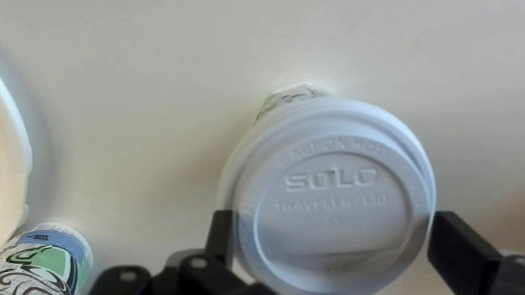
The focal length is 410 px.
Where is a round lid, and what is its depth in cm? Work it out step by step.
Position in the image: (333, 206)
Opposite edges: (238, 142), (416, 257)
Size in the image = √((416 - 238)² + (257 - 142)²) = 212 px
Real size ≈ 8.7 cm
Depth = focal length · real size / size in the image = 410 · 8.7 / 212 = 16.8 cm
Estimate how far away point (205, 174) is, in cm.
30.6
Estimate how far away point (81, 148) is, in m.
0.30
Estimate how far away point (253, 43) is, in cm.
26.6
